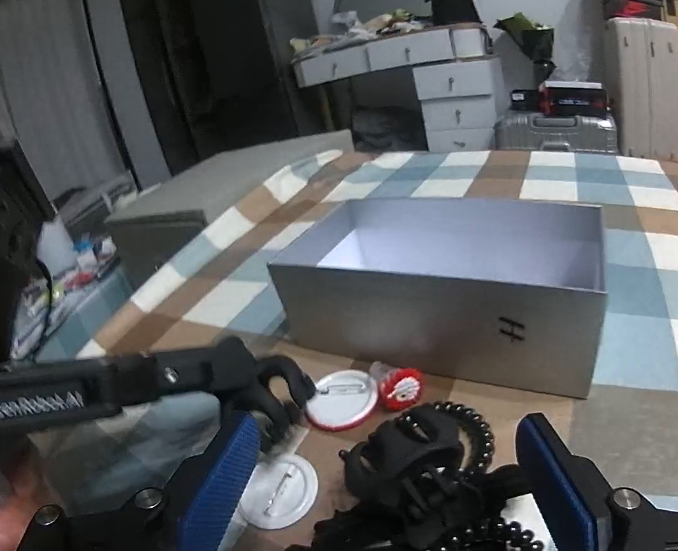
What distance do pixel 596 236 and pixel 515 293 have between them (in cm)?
9.8

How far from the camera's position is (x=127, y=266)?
0.759 meters

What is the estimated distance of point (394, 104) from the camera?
208.5 centimetres

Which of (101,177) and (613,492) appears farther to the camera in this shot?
(101,177)

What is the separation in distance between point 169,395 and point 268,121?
2.143 meters

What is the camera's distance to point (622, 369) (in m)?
0.165

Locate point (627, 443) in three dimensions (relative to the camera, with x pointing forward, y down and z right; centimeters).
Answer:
(12.9, 7.4, 12.8)

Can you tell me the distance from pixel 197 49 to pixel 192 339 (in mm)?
2455

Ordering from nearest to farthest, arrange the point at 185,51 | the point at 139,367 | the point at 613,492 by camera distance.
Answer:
the point at 613,492, the point at 139,367, the point at 185,51

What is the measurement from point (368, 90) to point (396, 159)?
5.758 ft

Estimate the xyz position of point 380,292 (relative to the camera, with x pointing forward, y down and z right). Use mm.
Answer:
(194, 8, 21)

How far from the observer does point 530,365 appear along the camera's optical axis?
16.6cm

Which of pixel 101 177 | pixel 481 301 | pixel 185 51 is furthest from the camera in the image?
pixel 101 177

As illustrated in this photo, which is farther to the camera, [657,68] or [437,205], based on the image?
[657,68]

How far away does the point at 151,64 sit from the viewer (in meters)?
2.283

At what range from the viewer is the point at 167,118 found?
248.8 cm

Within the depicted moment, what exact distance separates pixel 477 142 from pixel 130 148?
266.5 centimetres

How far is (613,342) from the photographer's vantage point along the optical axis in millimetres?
182

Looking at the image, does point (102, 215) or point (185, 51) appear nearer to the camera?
point (102, 215)

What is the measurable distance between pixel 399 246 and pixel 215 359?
17.5 centimetres

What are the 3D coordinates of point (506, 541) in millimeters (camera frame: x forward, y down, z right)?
(104, 92, 56)

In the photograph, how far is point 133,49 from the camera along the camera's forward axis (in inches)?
89.51

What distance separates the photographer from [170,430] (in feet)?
0.728
